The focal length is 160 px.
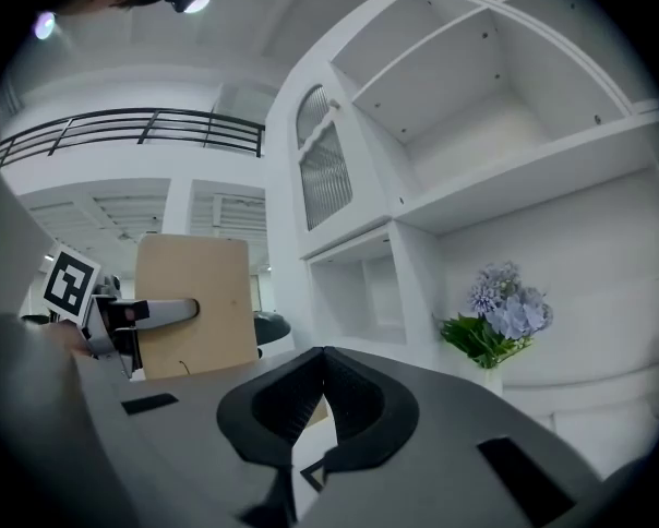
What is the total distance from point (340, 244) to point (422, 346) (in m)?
0.25

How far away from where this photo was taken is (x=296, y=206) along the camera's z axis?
1.589ft

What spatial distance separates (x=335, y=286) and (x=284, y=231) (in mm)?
847

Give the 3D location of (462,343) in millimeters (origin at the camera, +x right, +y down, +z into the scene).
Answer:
(241, 144, 235)

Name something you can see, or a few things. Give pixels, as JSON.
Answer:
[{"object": "flowers", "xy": [494, 313]}]

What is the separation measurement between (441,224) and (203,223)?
304.0 centimetres

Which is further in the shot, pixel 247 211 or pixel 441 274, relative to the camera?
pixel 247 211

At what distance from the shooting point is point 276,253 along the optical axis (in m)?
1.35

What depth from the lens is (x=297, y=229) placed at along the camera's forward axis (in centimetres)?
47.7

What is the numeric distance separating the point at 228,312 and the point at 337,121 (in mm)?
452

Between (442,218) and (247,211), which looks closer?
(442,218)

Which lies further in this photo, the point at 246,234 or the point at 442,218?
the point at 246,234

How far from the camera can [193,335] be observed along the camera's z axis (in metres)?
0.17

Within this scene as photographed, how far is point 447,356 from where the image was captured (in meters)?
0.31

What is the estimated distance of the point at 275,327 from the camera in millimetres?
783

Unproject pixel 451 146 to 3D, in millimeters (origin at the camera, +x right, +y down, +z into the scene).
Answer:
(329, -318, 329)

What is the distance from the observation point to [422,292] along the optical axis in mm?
267

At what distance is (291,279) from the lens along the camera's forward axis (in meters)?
1.10
